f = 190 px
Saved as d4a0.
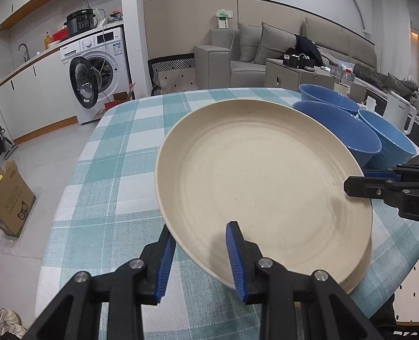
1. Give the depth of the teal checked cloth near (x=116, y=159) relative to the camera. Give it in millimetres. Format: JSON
{"answer_mm": 314}
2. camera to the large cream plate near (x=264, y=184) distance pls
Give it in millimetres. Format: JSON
{"answer_mm": 160}
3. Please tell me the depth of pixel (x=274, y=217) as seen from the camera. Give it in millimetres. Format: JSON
{"answer_mm": 142}
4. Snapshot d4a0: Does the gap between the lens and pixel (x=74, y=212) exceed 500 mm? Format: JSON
{"answer": false}
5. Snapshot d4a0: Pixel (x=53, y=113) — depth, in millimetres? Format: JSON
{"answer_mm": 1423}
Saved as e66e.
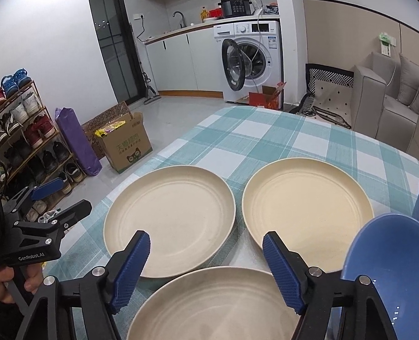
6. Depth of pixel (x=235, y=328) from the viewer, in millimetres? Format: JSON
{"answer_mm": 136}
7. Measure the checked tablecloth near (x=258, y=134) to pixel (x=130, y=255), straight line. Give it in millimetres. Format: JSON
{"answer_mm": 392}
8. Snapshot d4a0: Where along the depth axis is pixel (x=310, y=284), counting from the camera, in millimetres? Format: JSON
{"answer_mm": 62}
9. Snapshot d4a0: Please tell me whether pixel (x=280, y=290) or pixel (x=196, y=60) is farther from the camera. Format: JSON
{"answer": "pixel (x=196, y=60)"}
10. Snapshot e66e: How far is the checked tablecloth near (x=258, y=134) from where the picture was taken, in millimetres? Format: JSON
{"answer_mm": 420}
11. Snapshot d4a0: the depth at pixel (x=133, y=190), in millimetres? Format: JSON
{"answer_mm": 254}
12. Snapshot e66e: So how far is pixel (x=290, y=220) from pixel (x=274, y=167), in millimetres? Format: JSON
{"answer_mm": 93}
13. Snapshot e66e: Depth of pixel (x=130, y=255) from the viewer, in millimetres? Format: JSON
{"answer_mm": 81}
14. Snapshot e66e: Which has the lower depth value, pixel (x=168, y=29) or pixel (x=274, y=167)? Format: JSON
{"answer": "pixel (x=274, y=167)"}
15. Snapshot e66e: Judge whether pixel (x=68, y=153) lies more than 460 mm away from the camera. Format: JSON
{"answer": true}
